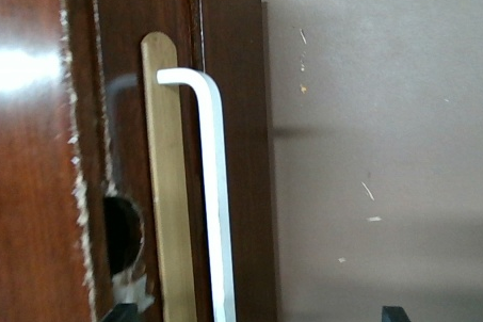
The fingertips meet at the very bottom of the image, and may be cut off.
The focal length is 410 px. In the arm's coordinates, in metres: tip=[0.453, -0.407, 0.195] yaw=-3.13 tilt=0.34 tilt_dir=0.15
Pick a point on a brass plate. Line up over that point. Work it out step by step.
Brass plate: pixel (168, 220)
Going straight down, the gripper lands at: (353, 201)
Error right in the image ≈ -0.072 m
Error up in the image ≈ 0.022 m (measured parallel to the ground, though from here the point appears below the landing spot)
Image right, in the arm's axes = (cos(yaw), sin(yaw)) = (cos(-3.13), sin(-3.13)) = (-1.000, -0.012)
Image up, in the arm's axes = (-sin(yaw), cos(yaw)) = (0.012, -1.000)
Move = error right × image right + error up × image up = -0.072 × (-1.000, -0.012) + 0.022 × (0.012, -1.000) = (0.072, -0.021) m
Goal = tip + move = (0.453, -0.407) + (0.072, -0.021) = (0.525, -0.428) m
Distance to move = √(0.072² + (-0.021)²) = 0.075 m
Already lined up (within 0.02 m)? 0.075 ≥ 0.02, so no
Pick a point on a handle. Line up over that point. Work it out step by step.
Handle: pixel (214, 220)
Going straight down, the gripper lands at: (353, 201)
Error right in the image ≈ -0.044 m
Error up in the image ≈ 0.025 m (measured parallel to the ground, though from here the point appears below the landing spot)
Image right, in the arm's axes = (cos(yaw), sin(yaw)) = (cos(-3.13), sin(-3.13)) = (-1.000, -0.012)
Image up, in the arm's axes = (-sin(yaw), cos(yaw)) = (0.012, -1.000)
Move = error right × image right + error up × image up = -0.044 × (-1.000, -0.012) + 0.025 × (0.012, -1.000) = (0.044, -0.024) m
Goal = tip + move = (0.453, -0.407) + (0.044, -0.024) = (0.497, -0.431) m
Distance to move = √(0.044² + (-0.024)²) = 0.050 m
Already lined up (within 0.02 m)? 0.050 ≥ 0.02, so no
